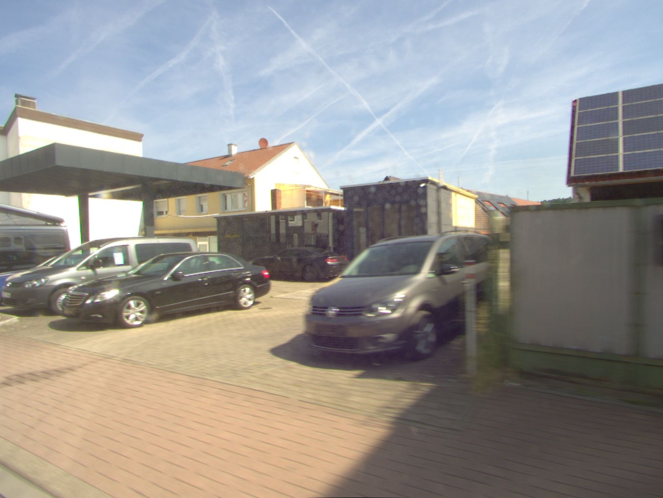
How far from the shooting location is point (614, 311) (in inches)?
134

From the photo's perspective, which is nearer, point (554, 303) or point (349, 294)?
point (554, 303)

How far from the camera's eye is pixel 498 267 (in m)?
4.00

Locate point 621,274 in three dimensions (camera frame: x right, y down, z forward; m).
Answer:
(2.49, 0.20, 3.34)

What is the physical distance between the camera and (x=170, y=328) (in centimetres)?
846

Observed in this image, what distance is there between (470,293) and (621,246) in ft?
4.53

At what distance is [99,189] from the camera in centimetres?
1805

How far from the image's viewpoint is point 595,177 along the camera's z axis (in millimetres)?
15348

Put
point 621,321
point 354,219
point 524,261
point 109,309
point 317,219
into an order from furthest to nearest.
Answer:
point 317,219, point 354,219, point 109,309, point 524,261, point 621,321

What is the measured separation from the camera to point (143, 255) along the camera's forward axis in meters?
10.7

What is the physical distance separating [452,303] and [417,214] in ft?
47.8

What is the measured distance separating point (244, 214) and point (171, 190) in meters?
3.80

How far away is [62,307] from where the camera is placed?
8403 millimetres

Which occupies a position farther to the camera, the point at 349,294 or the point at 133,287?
the point at 133,287

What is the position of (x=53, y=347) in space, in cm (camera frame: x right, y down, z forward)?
(-437, 150, 666)

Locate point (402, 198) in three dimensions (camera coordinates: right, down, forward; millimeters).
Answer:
(3259, -2216, 18516)

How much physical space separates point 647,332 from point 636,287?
0.37 meters

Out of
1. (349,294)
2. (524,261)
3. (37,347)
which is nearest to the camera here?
(524,261)

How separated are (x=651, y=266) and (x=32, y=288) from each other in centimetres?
1186

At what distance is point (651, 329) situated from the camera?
128 inches

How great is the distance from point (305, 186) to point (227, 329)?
25187mm

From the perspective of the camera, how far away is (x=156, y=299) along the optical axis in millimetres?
9391
